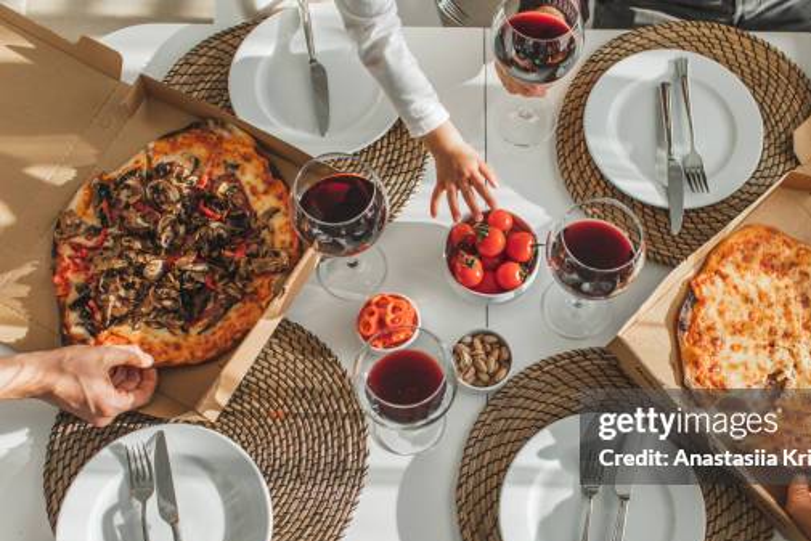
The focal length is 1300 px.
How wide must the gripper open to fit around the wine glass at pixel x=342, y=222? 0.10 metres
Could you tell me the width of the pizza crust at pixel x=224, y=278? 0.32 metres
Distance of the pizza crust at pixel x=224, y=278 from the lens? 1.55 metres
